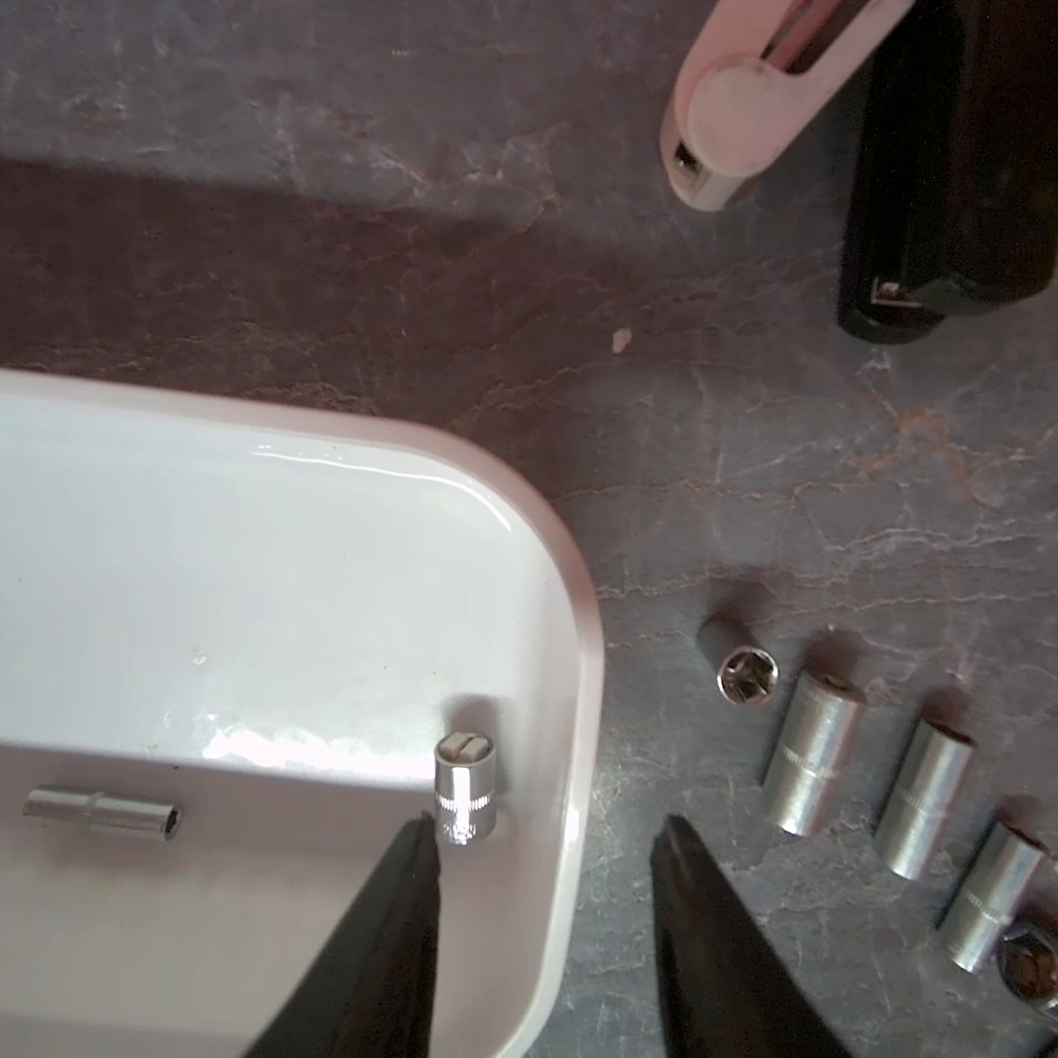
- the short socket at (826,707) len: 0.048 m
